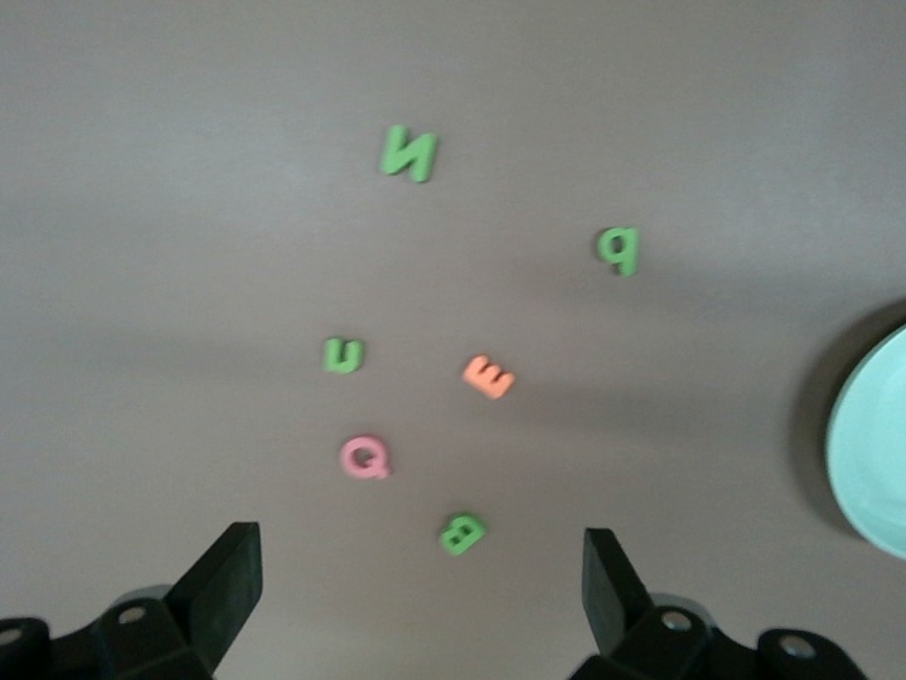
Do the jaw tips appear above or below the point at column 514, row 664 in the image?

above

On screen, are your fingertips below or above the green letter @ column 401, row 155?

below

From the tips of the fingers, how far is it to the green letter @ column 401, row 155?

0.274 m

